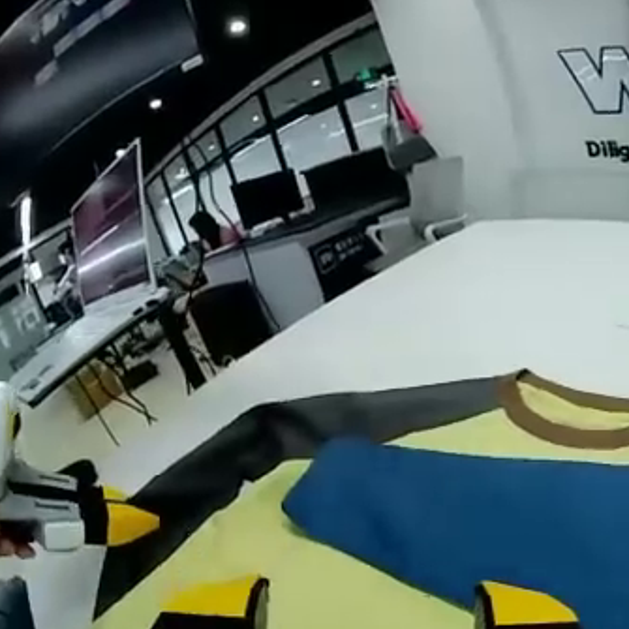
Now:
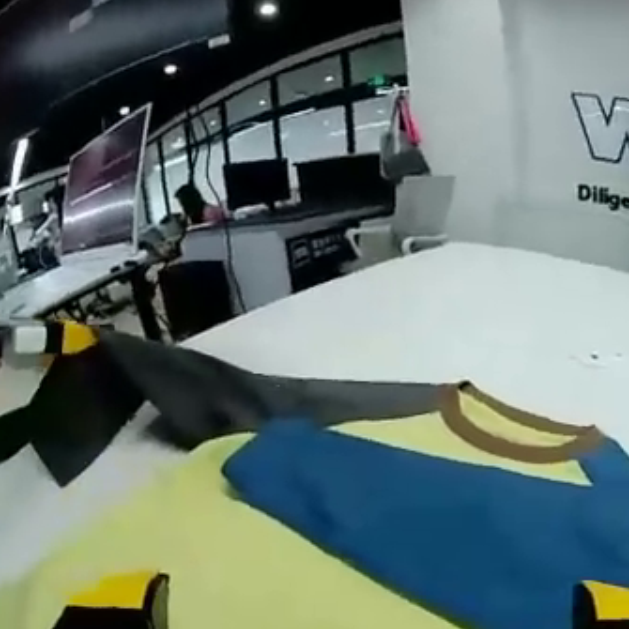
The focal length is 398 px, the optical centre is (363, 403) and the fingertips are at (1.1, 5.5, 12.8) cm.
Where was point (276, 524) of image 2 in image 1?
[345, 557]
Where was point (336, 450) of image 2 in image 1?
[400, 465]
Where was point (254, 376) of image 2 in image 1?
[302, 400]
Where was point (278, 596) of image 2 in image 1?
out of view
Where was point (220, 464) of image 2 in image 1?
[280, 500]
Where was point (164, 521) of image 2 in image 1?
[227, 568]
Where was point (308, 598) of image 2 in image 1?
out of view
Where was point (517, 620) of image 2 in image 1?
out of view
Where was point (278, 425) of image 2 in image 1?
[335, 447]
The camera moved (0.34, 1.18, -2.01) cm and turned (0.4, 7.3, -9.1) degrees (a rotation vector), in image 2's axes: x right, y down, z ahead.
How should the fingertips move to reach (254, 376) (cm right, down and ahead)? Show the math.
Match in image 1: (302, 400)
Lens distortion: too large to triangulate
Depth ≈ 34.7 cm
Right of the camera ≈ -9.8 cm
Down from the camera ≈ -2.4 cm
Offset = (right, down, depth) - fingertips = (-9.8, -2.4, 34.7) - (1.1, 5.5, 12.8) = (-10.9, -7.9, 21.9) cm
Between the fingers? no
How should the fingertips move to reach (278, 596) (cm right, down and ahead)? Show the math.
Match in image 1: out of view, so can't triangulate
Depth ≈ 18.9 cm
Right of the camera ≈ -4.5 cm
Down from the camera ≈ 10.2 cm
Offset = (right, down, depth) - fingertips = (-4.5, 10.2, 18.9) - (1.1, 5.5, 12.8) = (-5.6, 4.7, 6.1) cm
Between the fingers? no
